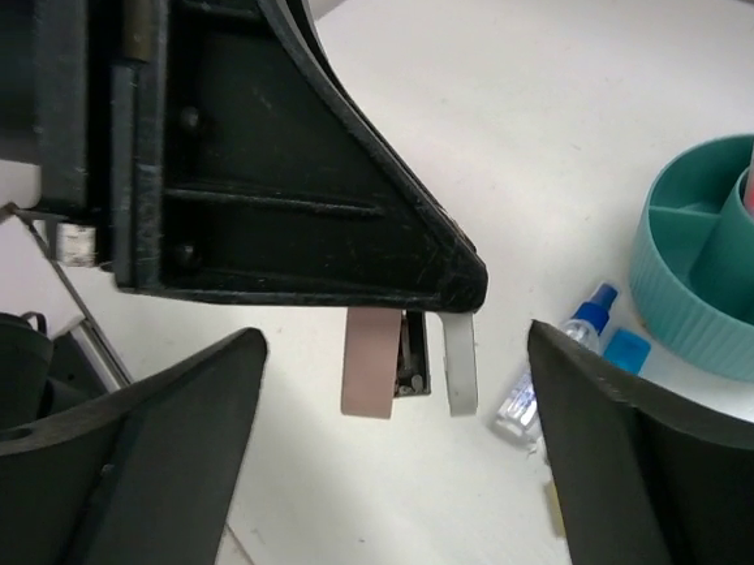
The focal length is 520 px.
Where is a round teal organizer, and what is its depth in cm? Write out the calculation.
Position in the image: (731, 293)
Endpoints: (729, 137), (729, 376)
Apparent size = 376 - 137 = 239 px
Physical size ≈ 15.7 cm
Distance from the camera = focal length * physical size / apparent size = 520 * 15.7 / 239 = 34.2 cm
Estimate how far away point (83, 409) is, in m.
0.089
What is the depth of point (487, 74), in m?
0.548
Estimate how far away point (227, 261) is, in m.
0.124
